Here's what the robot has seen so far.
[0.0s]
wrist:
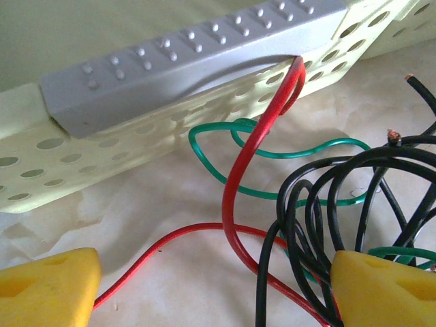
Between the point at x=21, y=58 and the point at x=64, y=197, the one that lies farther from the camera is the point at x=21, y=58.
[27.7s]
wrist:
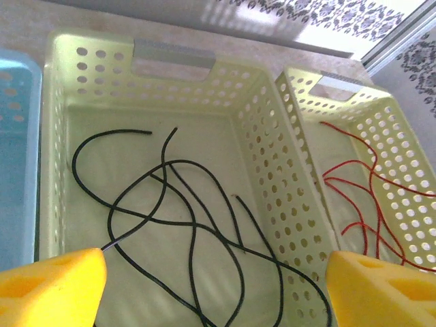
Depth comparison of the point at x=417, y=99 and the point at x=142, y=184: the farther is the point at x=417, y=99.
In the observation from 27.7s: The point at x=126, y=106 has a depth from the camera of 11.4 inches.
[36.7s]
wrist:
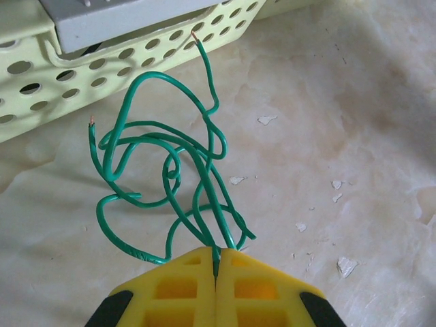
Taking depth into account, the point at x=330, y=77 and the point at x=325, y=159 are 3.0 inches apart.
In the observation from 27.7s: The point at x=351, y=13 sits 19.6 inches from the camera.
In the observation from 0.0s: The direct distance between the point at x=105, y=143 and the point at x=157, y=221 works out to 1.9 inches.
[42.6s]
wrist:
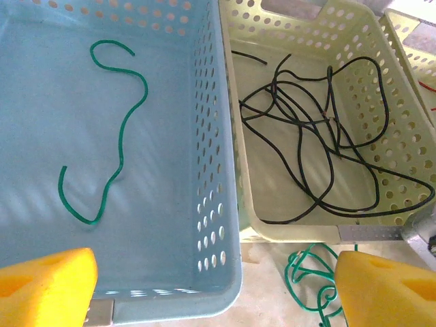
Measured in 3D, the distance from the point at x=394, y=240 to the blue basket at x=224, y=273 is 4.9 inches.
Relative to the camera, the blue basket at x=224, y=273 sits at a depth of 6.1 inches.
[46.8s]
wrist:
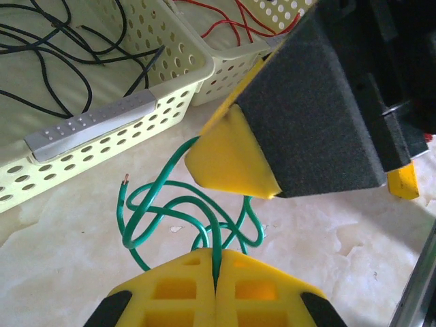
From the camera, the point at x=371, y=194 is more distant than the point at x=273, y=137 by 9.0 inches.
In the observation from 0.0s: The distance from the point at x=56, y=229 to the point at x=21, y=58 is 4.1 inches.
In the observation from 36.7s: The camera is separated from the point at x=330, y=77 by 9.0 inches.
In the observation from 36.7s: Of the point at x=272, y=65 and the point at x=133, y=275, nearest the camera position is the point at x=133, y=275.
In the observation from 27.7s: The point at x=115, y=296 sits 8.4 inches from the camera.
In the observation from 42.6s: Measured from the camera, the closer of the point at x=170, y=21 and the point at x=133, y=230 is the point at x=133, y=230.
